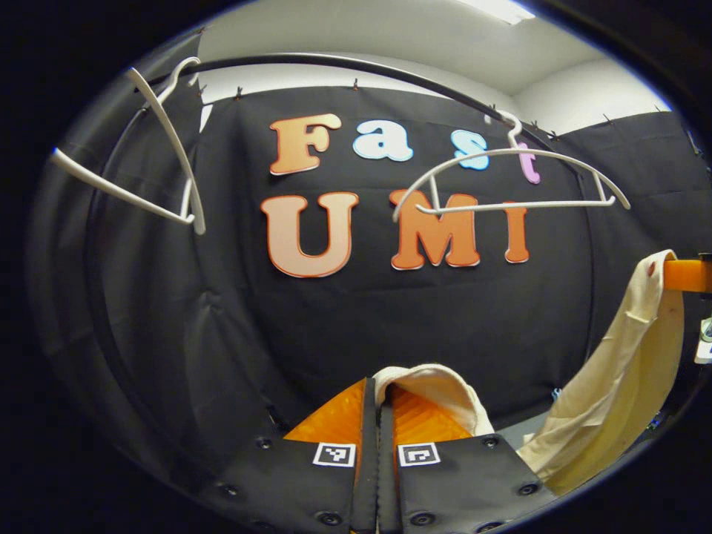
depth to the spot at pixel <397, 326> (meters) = 0.697
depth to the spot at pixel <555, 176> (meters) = 0.795
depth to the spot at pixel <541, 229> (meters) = 0.758
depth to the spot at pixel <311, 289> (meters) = 0.699
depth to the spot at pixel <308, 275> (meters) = 0.706
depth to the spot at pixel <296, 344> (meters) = 0.712
